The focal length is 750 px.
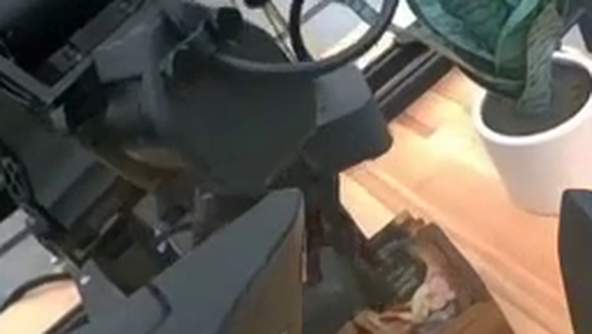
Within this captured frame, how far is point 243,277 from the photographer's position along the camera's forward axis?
0.251ft

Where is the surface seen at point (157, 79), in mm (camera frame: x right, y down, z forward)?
(-49, -32, 273)

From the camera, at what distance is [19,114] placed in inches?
22.16

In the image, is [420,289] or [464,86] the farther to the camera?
[464,86]

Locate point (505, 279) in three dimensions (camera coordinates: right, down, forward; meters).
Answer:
(0.144, 0.077, 0.507)

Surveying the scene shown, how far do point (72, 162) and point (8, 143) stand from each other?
0.048 m

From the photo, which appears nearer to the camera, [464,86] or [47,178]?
[47,178]

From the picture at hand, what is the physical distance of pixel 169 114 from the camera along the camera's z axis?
0.895 feet

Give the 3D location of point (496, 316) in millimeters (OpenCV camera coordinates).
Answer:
(120, 88, 443)

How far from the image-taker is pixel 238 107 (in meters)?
0.285

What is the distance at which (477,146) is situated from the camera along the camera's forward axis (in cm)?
61.6

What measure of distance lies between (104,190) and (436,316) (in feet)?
0.946

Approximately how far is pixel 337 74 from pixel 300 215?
27.8 centimetres

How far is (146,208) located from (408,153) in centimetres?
22.9

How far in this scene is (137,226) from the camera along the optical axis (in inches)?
25.34

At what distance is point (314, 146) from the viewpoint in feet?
1.208

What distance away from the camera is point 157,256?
2.133 feet

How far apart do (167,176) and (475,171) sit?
0.321 m

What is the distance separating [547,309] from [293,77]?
0.273 meters

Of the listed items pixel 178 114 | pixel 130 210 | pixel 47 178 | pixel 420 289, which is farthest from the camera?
pixel 130 210

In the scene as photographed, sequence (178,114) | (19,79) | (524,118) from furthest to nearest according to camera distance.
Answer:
(524,118)
(19,79)
(178,114)

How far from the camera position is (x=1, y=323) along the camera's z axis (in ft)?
2.567

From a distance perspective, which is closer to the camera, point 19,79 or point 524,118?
point 19,79
